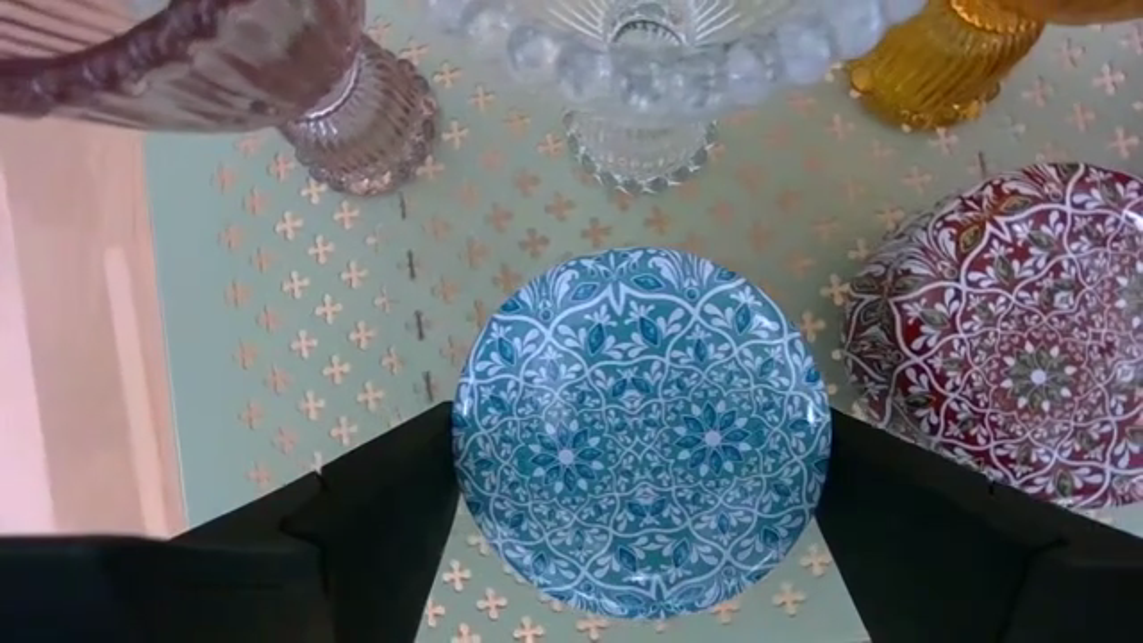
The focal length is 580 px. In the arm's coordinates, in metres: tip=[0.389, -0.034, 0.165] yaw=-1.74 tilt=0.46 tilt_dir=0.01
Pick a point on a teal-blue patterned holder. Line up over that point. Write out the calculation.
Teal-blue patterned holder: at (645, 418)
Going straight down, the gripper lands at: (630, 428)
Offset right in the picture ≈ 0.003 m
Offset up in the picture ≈ 0.002 m
Picture right, in the arm's axes = (cos(yaw), sin(yaw)) = (cos(-1.74), sin(-1.74)) = (-0.168, -0.986)
Picture up, in the arm's axes = (-sin(yaw), cos(yaw)) = (0.986, -0.168)
Move = offset right * picture right + offset up * picture up = 0.003 * (-0.168, -0.986) + 0.002 * (0.986, -0.168) = (0.001, -0.003) m
New position = tip + move = (0.389, -0.034) + (0.001, -0.003) = (0.390, -0.037) m
Distance to move = sqrt(0.001^2 + (-0.003)^2) = 0.003 m
Already lined up (within 0.02 m)? 0.003 < 0.02, so yes
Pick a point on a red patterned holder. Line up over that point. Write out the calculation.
Red patterned holder: at (1018, 331)
Going straight down, the gripper lands at: (630, 428)
Offset right in the picture ≈ 0.067 m
Offset up in the picture ≈ 0.017 m
Picture right, in the arm's axes = (cos(yaw), sin(yaw)) = (cos(-1.74), sin(-1.74)) = (-0.168, -0.986)
Picture up, in the arm's axes = (-sin(yaw), cos(yaw)) = (0.986, -0.168)
Move = offset right * picture right + offset up * picture up = 0.067 * (-0.168, -0.986) + 0.017 * (0.986, -0.168) = (0.006, -0.069) m
New position = tip + move = (0.389, -0.034) + (0.006, -0.069) = (0.395, -0.103) m
Distance to move = sqrt(0.006^2 + (-0.069)^2) = 0.069 m
Already lined up (within 0.02 m)? 0.069 >= 0.02, so no
